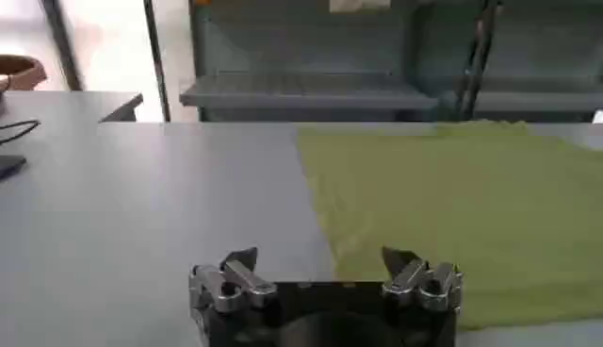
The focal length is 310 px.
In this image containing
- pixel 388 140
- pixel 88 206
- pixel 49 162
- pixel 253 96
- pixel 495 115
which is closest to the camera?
pixel 88 206

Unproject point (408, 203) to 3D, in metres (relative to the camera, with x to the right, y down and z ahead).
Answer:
(0.126, 0.031, 0.370)

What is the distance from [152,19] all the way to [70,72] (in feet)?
3.368

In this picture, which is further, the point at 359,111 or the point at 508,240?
the point at 359,111

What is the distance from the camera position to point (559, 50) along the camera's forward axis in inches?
56.51

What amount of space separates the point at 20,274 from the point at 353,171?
0.365 m

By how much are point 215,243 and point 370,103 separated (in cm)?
92.7

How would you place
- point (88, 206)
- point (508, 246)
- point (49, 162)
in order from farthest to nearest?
point (49, 162) → point (88, 206) → point (508, 246)

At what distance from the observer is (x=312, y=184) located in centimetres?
39.9

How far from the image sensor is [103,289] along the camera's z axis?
243 millimetres

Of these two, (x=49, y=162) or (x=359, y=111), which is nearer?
(x=49, y=162)

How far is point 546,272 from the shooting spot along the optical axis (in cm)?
27.5

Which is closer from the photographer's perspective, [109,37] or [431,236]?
[431,236]

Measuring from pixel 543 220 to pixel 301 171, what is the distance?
293 millimetres

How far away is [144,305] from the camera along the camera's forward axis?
23.1 centimetres

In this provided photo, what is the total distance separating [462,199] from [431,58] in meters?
0.965

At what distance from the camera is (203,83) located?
1182 mm

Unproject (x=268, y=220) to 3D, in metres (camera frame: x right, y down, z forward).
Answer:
(-0.036, 0.046, 0.332)

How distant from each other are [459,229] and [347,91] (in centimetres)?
90.7

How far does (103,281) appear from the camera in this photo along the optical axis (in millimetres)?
250

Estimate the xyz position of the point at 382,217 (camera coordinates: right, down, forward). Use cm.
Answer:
(8.7, 4.4, 34.2)

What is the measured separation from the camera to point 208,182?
39.8cm

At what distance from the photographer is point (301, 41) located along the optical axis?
1319 mm
